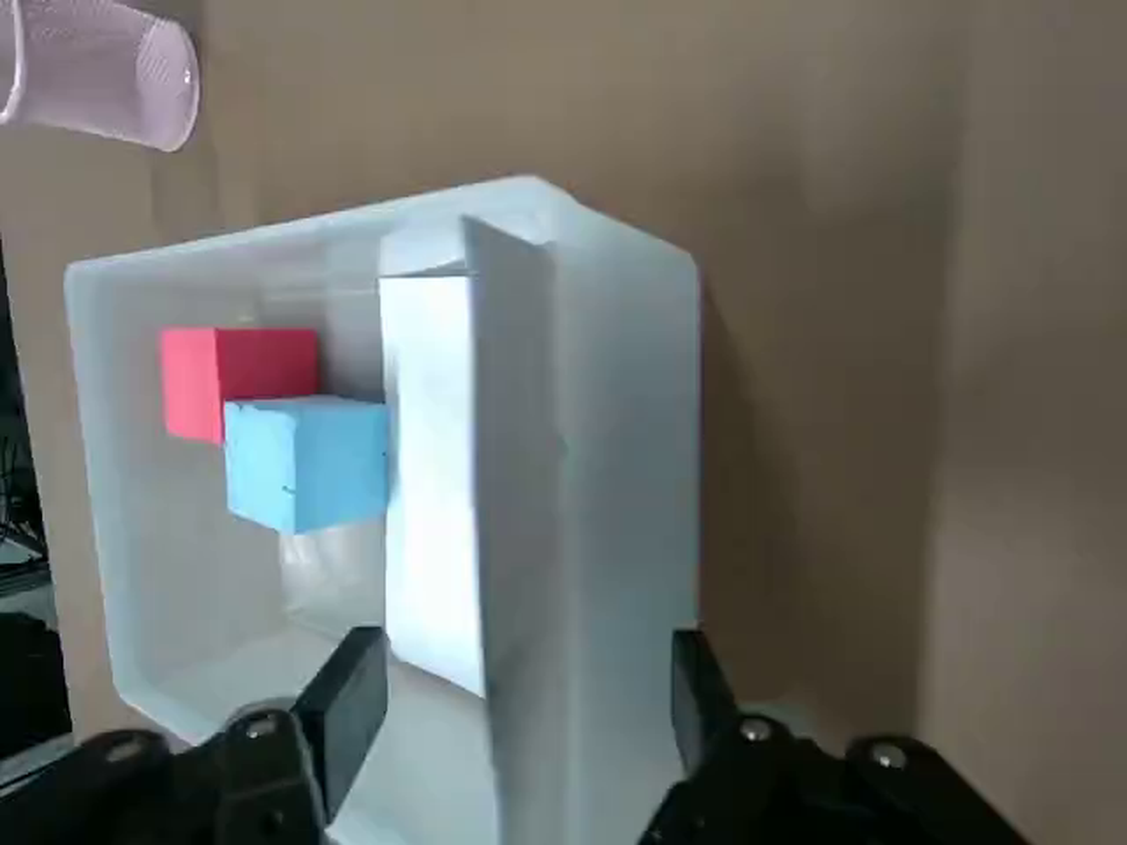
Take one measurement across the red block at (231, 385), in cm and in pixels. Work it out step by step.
Actual size ~ 8.6 cm
Opposite edges: (162, 385), (321, 385)
Size in pixels = 321 - 162 = 159 px
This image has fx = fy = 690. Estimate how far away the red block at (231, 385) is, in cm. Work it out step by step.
Distance = focal length * actual size / size in pixels = 690 * 8.6 / 159 = 37.3 cm
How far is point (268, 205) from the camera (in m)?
0.416
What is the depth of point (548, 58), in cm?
28.9
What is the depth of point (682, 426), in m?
0.255
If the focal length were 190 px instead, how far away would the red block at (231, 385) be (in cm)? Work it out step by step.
Distance = focal length * actual size / size in pixels = 190 * 8.6 / 159 = 10.3 cm
